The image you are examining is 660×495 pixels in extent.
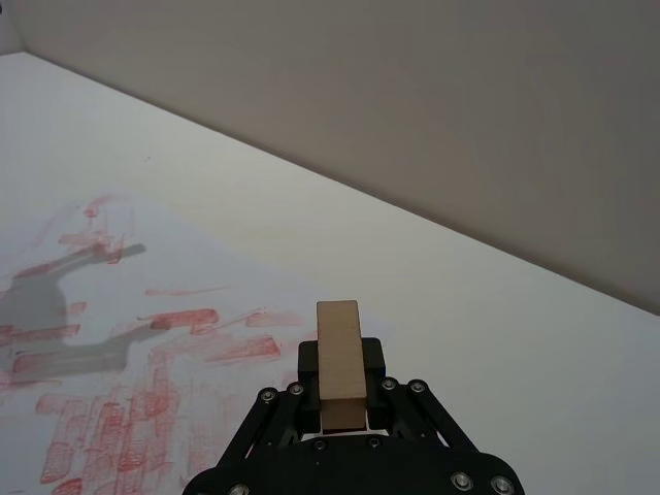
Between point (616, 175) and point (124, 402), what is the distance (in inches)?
13.50

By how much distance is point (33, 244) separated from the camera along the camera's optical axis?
0.326 metres

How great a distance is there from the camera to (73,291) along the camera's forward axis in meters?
0.292

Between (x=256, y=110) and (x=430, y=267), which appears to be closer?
(x=430, y=267)

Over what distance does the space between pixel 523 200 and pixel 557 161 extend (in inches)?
1.66

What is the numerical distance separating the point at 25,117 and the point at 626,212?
0.627m

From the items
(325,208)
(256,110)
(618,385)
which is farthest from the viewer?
(256,110)

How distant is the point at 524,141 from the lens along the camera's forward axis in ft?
0.981

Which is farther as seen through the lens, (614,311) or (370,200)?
(370,200)

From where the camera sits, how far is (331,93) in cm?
39.0

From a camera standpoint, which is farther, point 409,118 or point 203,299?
point 409,118

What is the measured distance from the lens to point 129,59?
555 mm

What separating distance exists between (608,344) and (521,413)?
8.8 centimetres

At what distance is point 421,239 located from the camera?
13.99 inches

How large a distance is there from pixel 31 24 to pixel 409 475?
2.830ft

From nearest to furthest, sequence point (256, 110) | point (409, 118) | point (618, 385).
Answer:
point (618, 385), point (409, 118), point (256, 110)

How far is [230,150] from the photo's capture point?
45.7 cm

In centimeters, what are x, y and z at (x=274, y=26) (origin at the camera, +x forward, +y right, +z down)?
(39.0, -5.0, -21.4)

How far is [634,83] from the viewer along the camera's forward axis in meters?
0.239

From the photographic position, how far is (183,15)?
17.98 inches

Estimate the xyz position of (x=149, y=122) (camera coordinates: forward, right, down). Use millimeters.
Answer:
(498, -219, -155)

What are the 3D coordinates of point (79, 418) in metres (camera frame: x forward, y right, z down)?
(0.222, -0.136, 0.094)

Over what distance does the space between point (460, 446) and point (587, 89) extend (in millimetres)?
246
